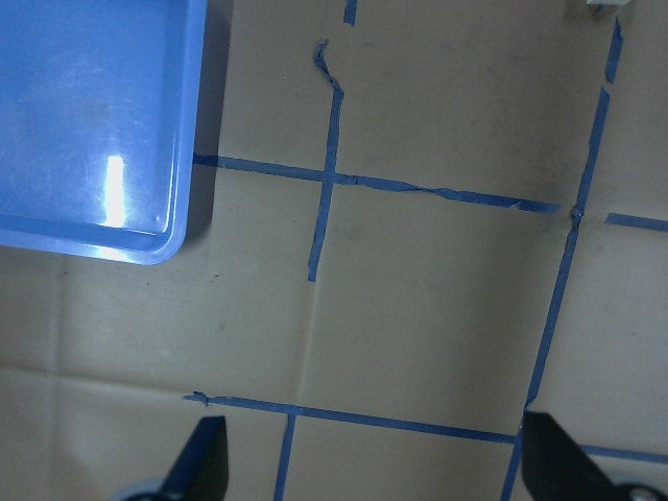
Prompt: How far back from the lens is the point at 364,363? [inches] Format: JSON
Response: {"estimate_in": 19}

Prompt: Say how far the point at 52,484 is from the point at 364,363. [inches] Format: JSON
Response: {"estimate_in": 14}

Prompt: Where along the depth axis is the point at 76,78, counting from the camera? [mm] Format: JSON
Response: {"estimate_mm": 435}

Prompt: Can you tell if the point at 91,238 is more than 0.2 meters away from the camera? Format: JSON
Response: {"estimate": true}

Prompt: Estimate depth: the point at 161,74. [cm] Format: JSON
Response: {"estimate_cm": 43}

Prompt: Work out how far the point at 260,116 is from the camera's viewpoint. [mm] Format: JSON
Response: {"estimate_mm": 440}

